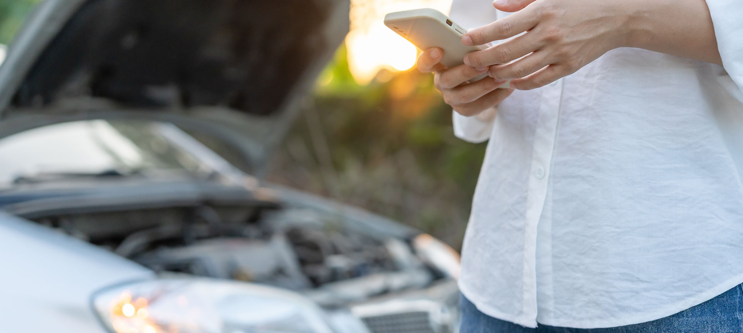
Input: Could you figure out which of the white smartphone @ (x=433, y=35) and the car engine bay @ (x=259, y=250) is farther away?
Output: The more distant is the car engine bay.
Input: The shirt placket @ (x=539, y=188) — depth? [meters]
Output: 0.675 meters from the camera.
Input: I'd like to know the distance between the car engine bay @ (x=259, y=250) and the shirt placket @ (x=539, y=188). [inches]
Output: That's roughly 39.2 inches.
